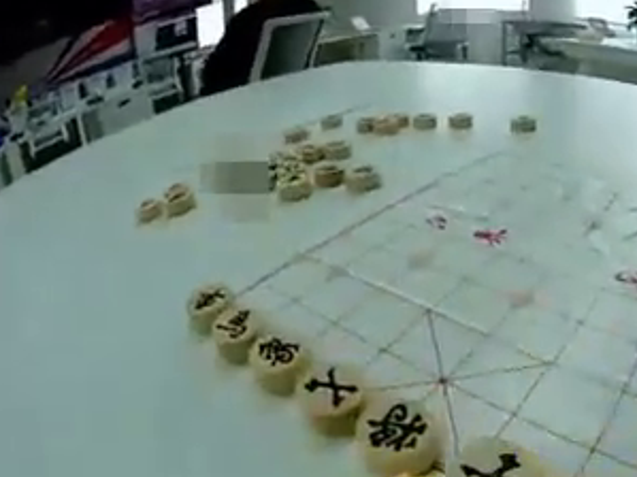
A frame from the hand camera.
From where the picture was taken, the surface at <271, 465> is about 14.1 centimetres away.
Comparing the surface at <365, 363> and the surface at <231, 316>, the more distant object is the surface at <231, 316>.
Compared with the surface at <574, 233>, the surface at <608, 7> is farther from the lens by 324.1 centimetres.
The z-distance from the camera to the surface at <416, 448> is 12.1 centimetres.
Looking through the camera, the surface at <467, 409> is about 14.2 centimetres away.
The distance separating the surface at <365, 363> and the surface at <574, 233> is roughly 15.0 centimetres.
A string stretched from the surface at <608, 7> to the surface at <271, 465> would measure 501.3 centimetres.
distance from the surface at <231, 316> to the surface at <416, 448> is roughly 10.9 centimetres
